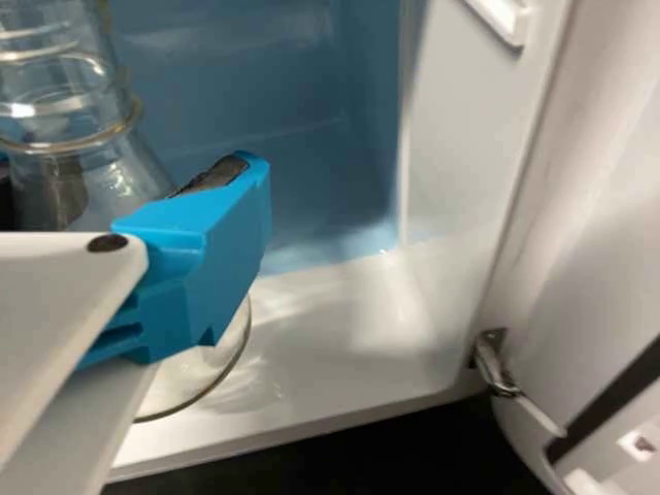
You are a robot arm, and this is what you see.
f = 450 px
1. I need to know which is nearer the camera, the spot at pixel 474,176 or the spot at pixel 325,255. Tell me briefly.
The spot at pixel 474,176 is nearer.
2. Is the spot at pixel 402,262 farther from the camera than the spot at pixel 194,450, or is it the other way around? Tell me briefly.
The farther one is the spot at pixel 402,262.
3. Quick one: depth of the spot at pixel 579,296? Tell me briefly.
12.0 centimeters or so.
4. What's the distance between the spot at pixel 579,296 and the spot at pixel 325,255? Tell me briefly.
About 15.6 centimeters, straight-line.
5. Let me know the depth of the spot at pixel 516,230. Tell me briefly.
About 12.0 centimeters.
